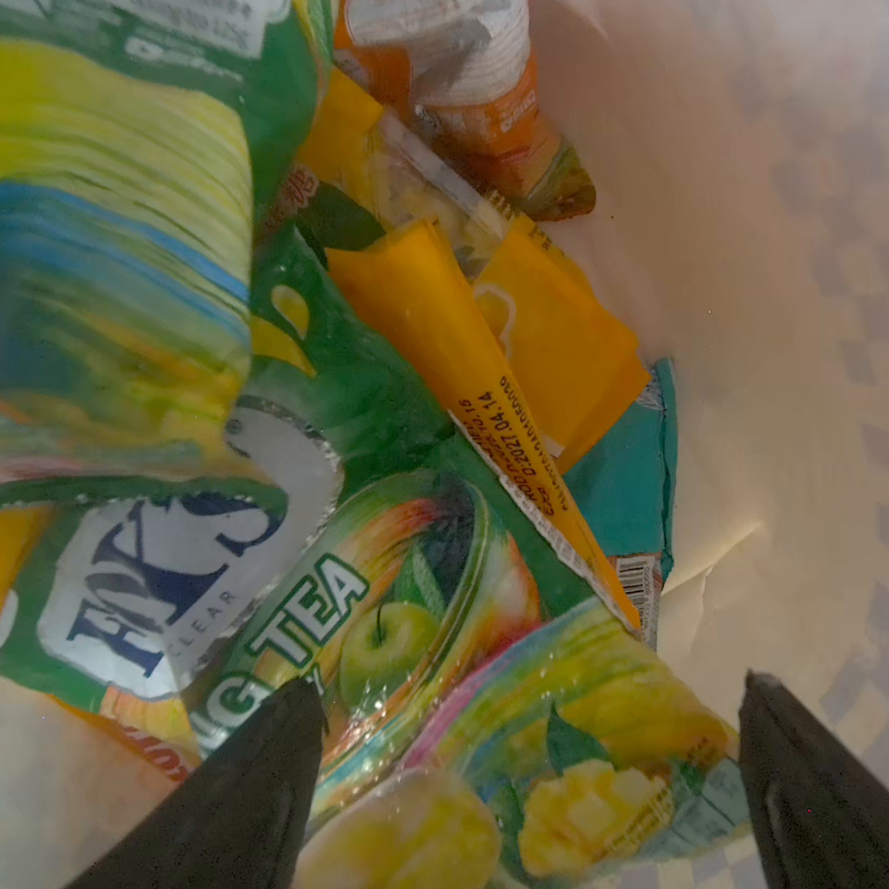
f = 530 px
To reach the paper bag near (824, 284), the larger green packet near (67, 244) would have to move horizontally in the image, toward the right.
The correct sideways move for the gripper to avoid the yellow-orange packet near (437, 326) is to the right.
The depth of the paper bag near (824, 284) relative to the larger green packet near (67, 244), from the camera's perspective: farther.
